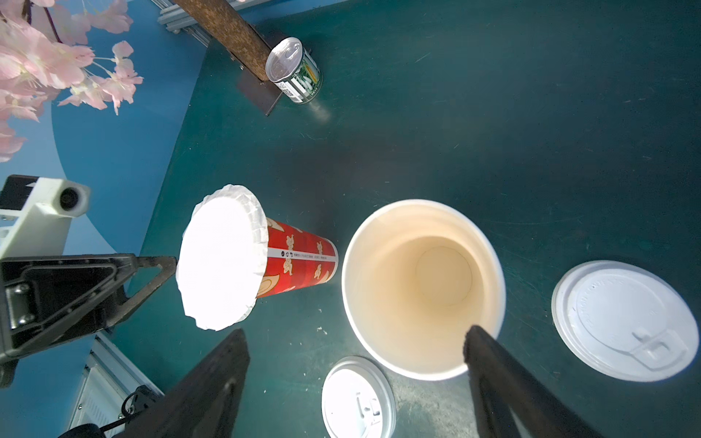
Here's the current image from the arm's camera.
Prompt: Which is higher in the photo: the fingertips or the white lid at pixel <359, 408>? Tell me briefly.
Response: The fingertips are higher in the photo.

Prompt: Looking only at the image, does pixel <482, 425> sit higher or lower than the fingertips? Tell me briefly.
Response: In the image, pixel <482, 425> appears lower than the fingertips.

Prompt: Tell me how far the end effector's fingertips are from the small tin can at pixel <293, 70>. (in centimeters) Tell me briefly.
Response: About 39.0 centimetres.

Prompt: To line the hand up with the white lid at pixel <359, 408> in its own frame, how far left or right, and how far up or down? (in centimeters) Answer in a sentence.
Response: Shift 0.9 centimetres right and 22.8 centimetres down.

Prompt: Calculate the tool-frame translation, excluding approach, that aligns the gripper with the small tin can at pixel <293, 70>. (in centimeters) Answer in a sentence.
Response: Shift 9.3 centimetres left and 9.3 centimetres up.

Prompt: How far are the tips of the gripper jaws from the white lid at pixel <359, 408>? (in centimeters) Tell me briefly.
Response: Something like 24.6 centimetres.

